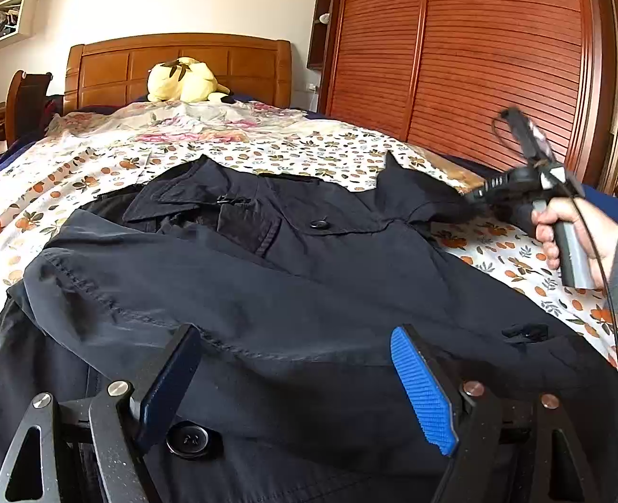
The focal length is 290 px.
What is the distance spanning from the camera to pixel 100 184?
0.416 m

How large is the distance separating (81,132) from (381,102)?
1.334 metres

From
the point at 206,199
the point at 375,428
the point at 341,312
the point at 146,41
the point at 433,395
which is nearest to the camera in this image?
the point at 433,395

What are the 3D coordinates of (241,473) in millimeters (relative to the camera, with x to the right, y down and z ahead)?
(-29, 99, 101)

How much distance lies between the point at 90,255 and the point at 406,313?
0.918 feet

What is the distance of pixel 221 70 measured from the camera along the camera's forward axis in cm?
154.9

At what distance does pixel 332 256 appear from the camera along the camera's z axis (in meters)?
0.284

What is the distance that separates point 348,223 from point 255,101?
1490mm

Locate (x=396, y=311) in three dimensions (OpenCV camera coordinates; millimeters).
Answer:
(67, 45, 213)

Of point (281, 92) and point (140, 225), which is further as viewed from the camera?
point (281, 92)

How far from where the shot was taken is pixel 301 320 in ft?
0.653

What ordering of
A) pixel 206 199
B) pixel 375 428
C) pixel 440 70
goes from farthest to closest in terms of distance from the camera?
pixel 440 70 > pixel 206 199 > pixel 375 428

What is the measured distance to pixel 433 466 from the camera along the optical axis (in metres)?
0.105

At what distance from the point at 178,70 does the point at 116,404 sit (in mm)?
1697

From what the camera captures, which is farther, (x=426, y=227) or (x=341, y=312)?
(x=426, y=227)

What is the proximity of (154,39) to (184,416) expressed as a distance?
6.553ft

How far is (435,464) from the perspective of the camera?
0.346 feet

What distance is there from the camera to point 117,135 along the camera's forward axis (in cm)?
78.6

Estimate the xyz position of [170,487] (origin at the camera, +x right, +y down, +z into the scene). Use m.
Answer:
(-0.059, 0.103, 0.086)

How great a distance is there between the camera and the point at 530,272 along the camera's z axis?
12.23 inches

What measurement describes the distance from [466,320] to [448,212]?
0.155 metres

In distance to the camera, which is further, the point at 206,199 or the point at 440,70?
the point at 440,70

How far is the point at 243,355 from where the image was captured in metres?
0.163
